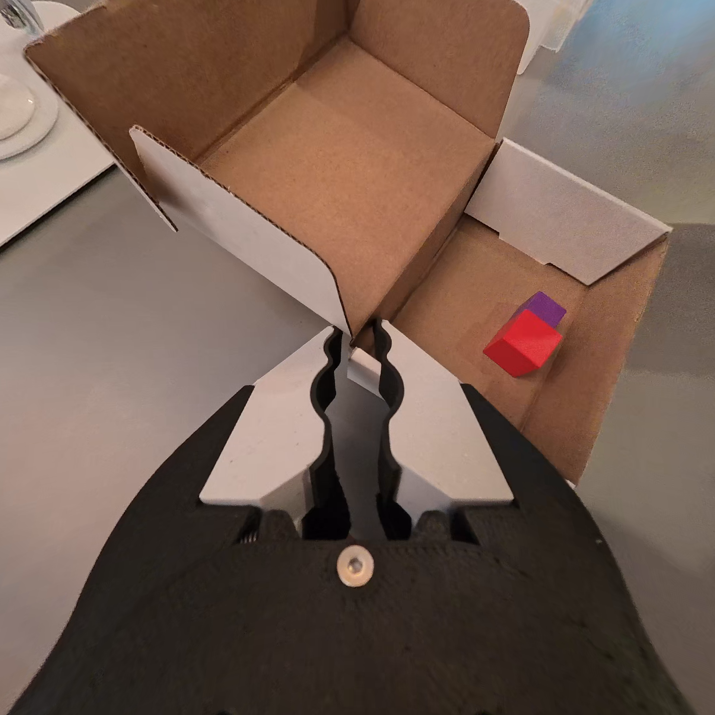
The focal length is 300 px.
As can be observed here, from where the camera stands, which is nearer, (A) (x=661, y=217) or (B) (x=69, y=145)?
(B) (x=69, y=145)

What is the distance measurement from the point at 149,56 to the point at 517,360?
7.99 inches

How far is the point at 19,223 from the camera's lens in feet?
0.590

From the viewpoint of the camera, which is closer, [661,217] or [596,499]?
[596,499]

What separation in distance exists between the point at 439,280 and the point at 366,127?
0.310 feet

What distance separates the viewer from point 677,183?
25.6 centimetres

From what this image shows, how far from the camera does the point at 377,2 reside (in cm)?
14.7

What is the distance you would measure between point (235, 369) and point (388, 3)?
0.654 feet

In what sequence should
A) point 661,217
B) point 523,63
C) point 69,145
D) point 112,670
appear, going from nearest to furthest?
point 112,670, point 69,145, point 661,217, point 523,63

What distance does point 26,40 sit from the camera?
0.218 m

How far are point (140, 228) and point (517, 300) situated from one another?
25.0cm

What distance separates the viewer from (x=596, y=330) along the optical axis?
0.166 m

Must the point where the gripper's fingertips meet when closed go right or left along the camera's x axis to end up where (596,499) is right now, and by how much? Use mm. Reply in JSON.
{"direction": "right", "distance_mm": 136}

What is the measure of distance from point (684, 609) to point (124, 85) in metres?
0.341

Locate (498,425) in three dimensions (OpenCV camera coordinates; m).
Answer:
(0.038, 0.018, 0.080)

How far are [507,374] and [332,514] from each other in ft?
0.429

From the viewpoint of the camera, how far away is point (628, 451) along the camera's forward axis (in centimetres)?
18.2

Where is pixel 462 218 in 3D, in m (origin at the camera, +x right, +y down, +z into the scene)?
(0.076, -0.100, 0.216)

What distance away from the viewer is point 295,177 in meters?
0.140

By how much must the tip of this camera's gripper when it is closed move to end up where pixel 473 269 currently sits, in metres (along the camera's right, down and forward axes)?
(0.078, -0.044, 0.052)

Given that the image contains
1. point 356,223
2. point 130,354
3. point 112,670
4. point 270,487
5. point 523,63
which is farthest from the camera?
point 523,63

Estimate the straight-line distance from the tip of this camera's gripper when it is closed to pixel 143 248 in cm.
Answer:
14.9

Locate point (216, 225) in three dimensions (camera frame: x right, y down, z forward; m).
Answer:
(-0.054, -0.051, 0.115)

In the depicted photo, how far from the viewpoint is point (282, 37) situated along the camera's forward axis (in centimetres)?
13.4

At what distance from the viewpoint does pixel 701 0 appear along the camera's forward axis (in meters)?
0.351

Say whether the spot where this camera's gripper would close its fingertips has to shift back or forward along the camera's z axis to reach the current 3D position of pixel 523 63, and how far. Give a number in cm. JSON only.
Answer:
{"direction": "forward", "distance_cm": 11.7}

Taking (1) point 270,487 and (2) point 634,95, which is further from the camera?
(2) point 634,95
